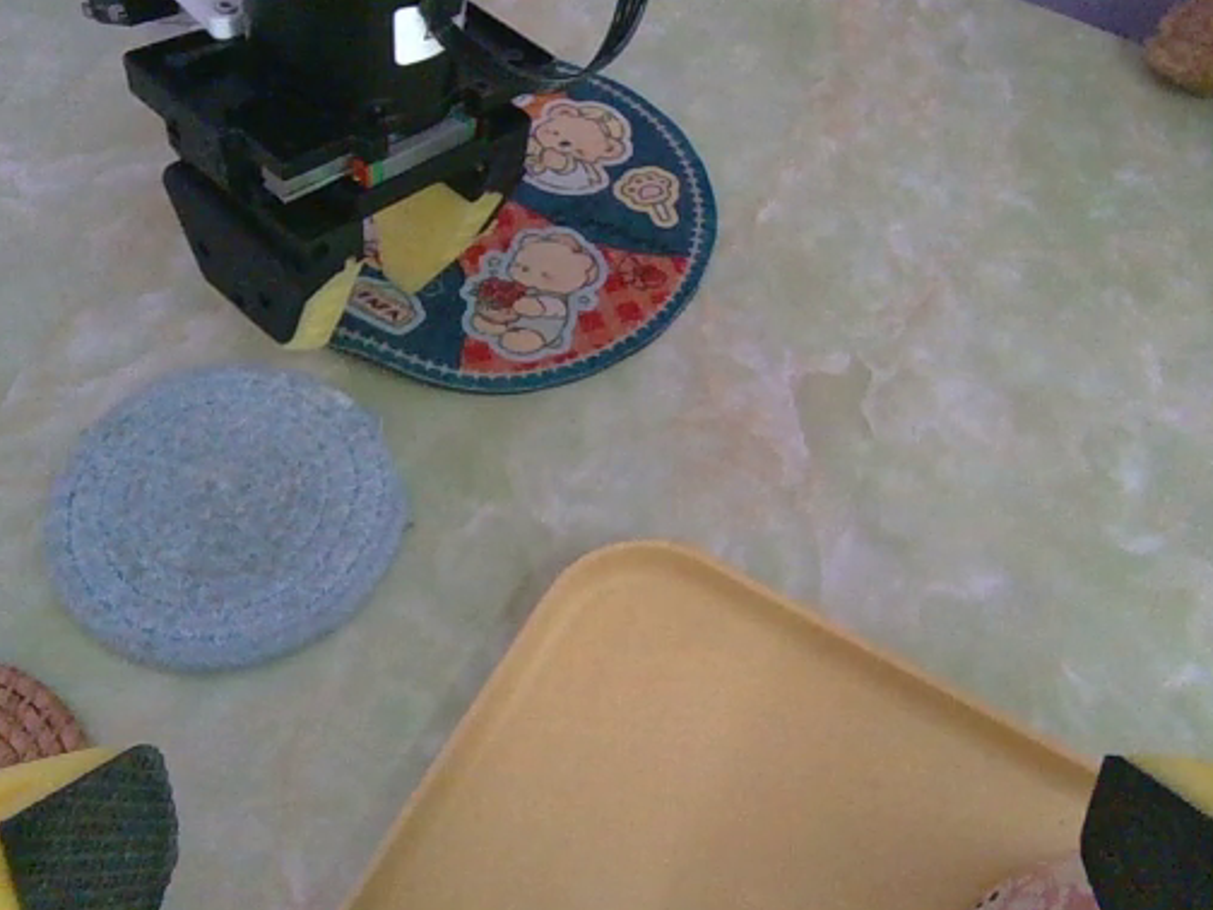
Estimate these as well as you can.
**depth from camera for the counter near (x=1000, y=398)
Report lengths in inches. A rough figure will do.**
About 14in.

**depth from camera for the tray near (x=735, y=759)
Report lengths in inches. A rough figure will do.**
About 11in.

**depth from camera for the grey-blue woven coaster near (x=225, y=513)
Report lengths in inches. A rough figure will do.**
About 12in.

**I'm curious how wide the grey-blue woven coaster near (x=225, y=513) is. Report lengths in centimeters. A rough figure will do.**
The grey-blue woven coaster near (x=225, y=513): about 11cm.

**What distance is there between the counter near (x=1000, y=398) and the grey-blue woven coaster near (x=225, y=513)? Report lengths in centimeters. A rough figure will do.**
Close to 27cm.

